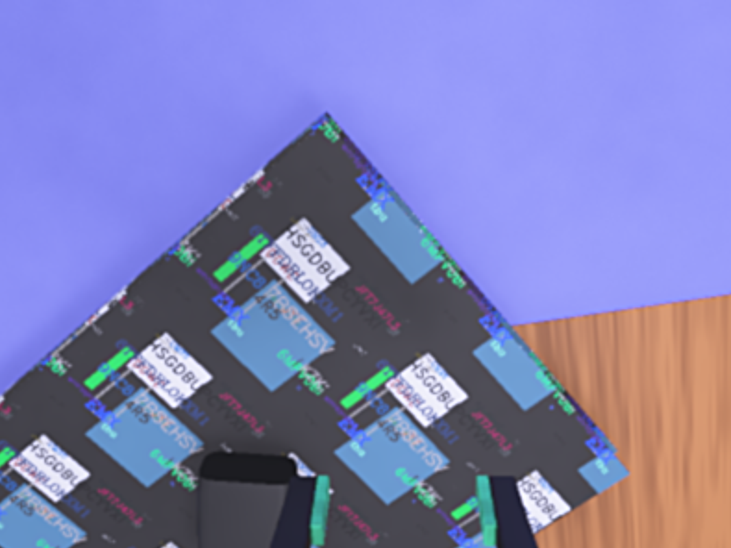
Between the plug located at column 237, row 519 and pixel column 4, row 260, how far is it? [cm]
9.9

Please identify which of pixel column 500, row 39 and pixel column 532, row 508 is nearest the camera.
pixel column 500, row 39

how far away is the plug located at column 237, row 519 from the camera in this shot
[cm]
19.0

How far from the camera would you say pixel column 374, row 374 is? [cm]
18.7

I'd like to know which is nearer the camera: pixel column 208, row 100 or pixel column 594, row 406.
pixel column 208, row 100

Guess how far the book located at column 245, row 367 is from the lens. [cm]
18.8

